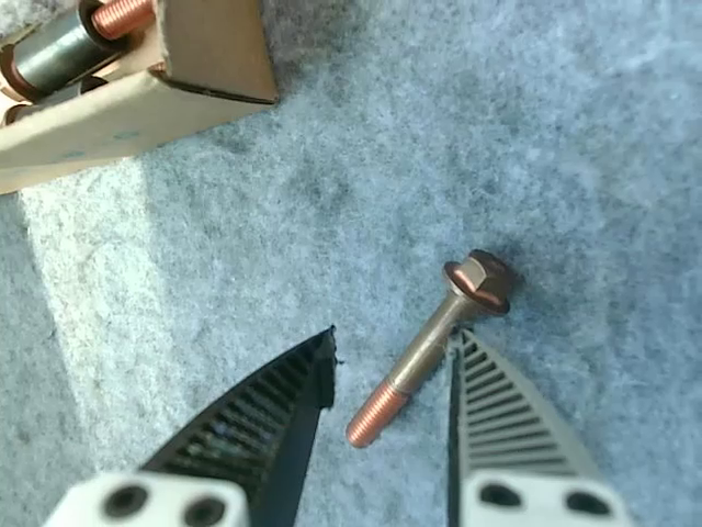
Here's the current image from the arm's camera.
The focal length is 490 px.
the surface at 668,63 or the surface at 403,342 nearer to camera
The surface at 668,63
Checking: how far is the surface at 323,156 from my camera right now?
15.0 centimetres
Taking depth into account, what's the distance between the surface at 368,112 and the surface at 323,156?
1.9 centimetres
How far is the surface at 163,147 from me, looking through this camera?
17.3 centimetres
